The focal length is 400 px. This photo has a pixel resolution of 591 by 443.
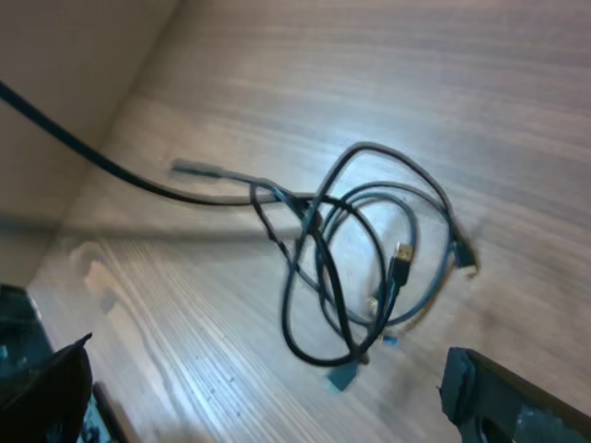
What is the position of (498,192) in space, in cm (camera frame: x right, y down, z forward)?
(18.5, -2.7, 37.6)

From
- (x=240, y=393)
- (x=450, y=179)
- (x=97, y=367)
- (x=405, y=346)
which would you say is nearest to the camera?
(x=405, y=346)

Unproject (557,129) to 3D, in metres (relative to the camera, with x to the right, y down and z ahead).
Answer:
(0.231, -0.081, 0.365)

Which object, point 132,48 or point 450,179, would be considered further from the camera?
point 132,48

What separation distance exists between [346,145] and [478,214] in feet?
0.575

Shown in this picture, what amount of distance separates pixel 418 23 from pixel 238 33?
0.336m

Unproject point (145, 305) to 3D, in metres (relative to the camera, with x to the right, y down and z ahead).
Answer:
(-0.235, 0.132, 0.613)

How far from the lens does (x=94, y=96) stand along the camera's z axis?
2.670 feet

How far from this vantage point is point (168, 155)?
70.2 cm

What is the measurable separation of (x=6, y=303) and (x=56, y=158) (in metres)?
1.691

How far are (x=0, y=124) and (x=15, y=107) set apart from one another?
0.047 meters

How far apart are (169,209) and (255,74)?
10.23 inches

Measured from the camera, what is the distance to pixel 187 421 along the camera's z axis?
1.639 ft

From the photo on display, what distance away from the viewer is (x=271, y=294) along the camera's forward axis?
0.485m

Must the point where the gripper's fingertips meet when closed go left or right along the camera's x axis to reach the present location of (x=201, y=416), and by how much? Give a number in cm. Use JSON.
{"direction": "left", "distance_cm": 11.2}

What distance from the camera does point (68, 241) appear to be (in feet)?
2.702

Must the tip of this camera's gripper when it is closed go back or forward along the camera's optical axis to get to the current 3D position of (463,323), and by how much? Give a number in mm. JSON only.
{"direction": "forward", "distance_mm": 265}

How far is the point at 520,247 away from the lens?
1.157 ft

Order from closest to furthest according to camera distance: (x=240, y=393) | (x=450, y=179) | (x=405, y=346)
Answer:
(x=405, y=346), (x=450, y=179), (x=240, y=393)

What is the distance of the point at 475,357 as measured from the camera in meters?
0.088

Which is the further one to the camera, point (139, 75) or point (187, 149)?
point (139, 75)

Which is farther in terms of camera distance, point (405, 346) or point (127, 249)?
point (127, 249)

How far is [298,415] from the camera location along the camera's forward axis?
16.50 inches

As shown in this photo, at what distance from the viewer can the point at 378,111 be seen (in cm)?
47.7

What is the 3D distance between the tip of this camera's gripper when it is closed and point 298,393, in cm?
36.4

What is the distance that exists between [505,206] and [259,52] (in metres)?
0.450

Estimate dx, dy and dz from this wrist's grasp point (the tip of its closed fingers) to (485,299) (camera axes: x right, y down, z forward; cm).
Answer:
(17.1, 3.3, 26.1)
